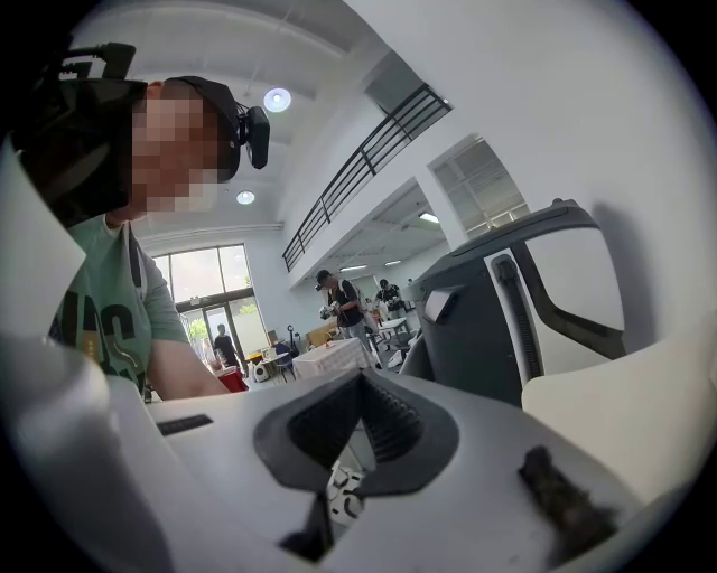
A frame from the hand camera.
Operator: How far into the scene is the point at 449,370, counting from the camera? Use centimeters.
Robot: Close to 50.4 centimeters.
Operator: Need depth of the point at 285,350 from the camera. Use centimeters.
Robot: I'd estimate 283.2 centimeters.
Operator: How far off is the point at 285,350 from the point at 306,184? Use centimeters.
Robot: About 407.8 centimeters, straight-line.
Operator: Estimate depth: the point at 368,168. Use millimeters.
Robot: It's about 2686 millimeters away.
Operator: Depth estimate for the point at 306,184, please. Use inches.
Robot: 156.4 inches or so.
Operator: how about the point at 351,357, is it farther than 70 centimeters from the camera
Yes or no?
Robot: yes
